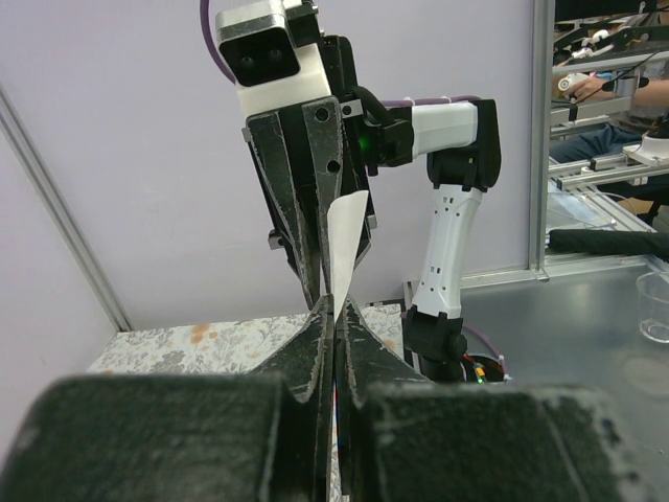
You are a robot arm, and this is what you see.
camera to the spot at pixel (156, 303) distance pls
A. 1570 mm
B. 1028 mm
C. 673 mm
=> B
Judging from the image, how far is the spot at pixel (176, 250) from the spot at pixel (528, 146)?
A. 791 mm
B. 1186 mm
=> A
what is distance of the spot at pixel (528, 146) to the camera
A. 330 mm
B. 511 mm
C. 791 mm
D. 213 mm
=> C
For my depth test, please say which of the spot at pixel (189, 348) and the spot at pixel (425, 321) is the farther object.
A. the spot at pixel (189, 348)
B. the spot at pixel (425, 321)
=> A
